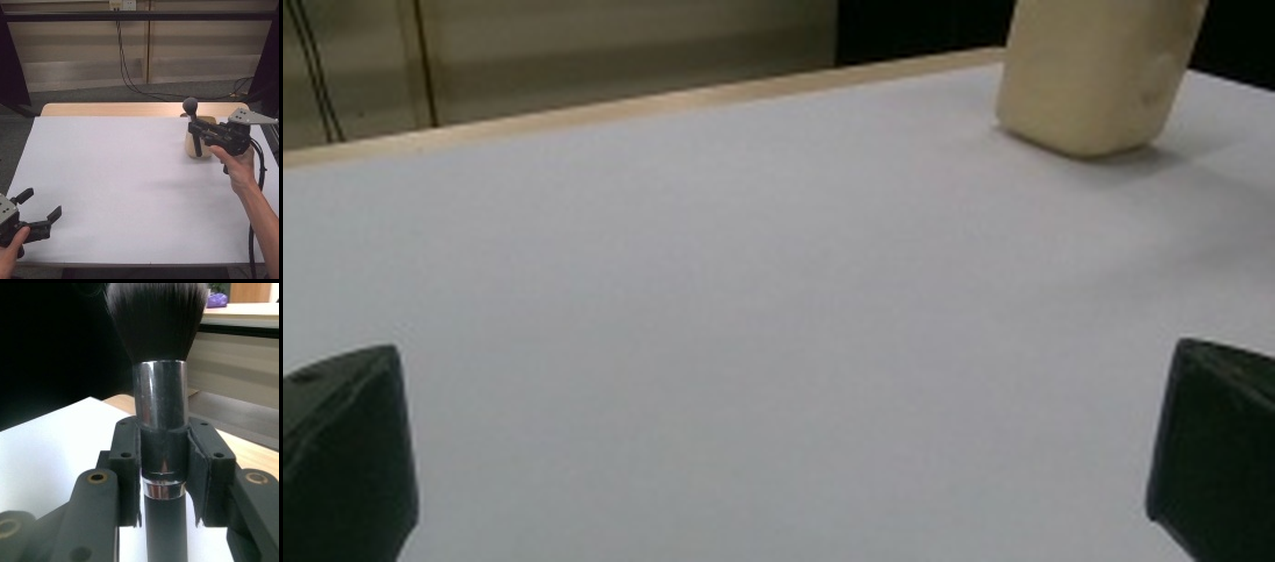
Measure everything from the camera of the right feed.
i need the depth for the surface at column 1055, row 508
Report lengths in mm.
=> That's 233 mm.
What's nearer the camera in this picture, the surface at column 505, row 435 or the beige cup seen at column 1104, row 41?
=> The surface at column 505, row 435, it seems.
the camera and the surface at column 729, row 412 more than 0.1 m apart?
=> yes
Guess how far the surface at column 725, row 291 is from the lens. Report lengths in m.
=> Depth: 0.324 m.
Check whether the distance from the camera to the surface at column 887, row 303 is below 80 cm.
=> yes
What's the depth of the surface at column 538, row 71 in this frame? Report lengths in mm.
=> 1586 mm, roughly.
